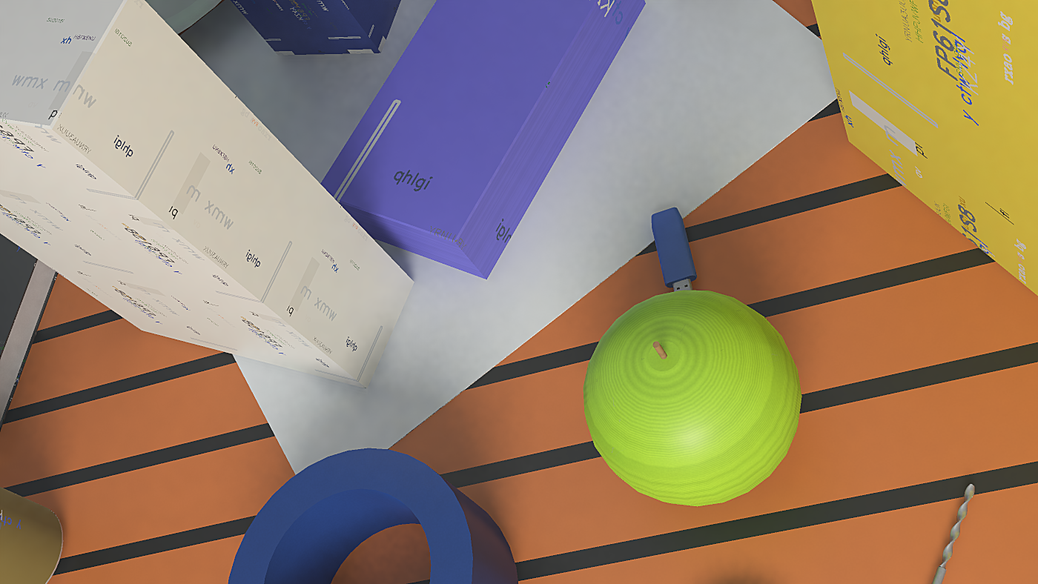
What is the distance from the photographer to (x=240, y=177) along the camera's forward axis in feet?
1.566

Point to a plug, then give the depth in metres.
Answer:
(673, 250), 0.541 metres

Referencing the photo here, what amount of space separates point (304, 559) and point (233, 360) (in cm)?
14.1

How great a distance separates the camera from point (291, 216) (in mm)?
508

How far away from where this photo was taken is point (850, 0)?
1.407ft

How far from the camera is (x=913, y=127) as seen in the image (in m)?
0.463

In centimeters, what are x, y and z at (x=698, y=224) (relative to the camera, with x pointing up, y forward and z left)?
(3.1, 55.0, -8.3)

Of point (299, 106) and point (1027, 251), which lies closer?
point (1027, 251)

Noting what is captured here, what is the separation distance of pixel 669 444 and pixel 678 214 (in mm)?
150

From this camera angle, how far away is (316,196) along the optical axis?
1.705 ft

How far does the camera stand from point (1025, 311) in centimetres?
47.4

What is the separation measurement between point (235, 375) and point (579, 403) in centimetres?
19.1

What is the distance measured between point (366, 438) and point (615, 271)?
5.53 inches

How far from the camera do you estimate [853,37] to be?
450mm

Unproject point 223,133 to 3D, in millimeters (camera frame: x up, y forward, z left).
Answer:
(62, 465, 115)

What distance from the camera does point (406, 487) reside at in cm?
48.7

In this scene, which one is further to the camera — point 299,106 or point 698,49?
point 299,106

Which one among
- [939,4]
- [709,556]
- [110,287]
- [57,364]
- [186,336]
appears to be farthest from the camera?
[57,364]
